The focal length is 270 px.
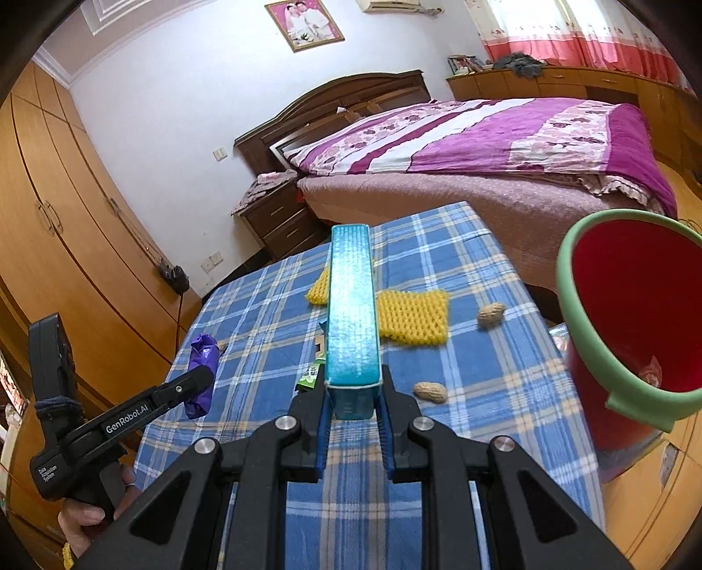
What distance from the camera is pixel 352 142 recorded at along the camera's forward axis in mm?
1606

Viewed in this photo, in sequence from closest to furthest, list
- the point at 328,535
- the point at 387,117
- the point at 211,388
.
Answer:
the point at 328,535, the point at 211,388, the point at 387,117

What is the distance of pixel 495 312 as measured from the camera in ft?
0.706

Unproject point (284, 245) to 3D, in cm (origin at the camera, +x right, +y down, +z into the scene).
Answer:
(-46.3, -40.7, 177.3)

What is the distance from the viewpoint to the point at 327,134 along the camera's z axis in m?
1.840

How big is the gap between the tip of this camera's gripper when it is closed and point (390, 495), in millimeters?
106

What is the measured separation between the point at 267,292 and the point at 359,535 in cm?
39.5

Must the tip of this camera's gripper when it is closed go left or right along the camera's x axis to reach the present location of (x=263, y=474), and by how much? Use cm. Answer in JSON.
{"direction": "left", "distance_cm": 2.3}

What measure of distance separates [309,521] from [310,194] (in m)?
1.690

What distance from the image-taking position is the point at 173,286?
1.395m

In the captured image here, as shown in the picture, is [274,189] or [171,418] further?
[274,189]

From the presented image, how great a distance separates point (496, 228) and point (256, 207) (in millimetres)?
1452

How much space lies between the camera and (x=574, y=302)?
0.543 ft

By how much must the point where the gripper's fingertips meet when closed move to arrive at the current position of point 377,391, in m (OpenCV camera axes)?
(0.008, -0.006, -0.040)

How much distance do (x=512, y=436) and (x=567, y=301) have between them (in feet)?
0.393

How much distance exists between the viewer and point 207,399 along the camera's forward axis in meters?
0.190

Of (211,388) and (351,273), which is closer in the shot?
(351,273)

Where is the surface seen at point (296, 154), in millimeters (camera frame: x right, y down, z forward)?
(-404, -1099, 1715)

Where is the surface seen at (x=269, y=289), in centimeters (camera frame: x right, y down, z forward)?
(-14.5, -2.8, 45.8)

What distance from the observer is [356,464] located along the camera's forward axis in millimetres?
184

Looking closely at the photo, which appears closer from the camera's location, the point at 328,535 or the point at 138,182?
the point at 328,535

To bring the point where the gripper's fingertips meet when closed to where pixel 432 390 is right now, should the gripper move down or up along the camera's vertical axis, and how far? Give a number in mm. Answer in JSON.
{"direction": "down", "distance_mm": 30}

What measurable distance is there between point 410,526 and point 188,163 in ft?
7.164

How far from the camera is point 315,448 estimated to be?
7.0cm

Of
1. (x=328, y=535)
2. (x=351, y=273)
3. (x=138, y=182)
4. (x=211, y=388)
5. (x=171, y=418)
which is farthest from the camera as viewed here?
(x=138, y=182)

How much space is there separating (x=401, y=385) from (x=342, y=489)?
4.01 inches

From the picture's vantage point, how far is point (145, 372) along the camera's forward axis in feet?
2.116
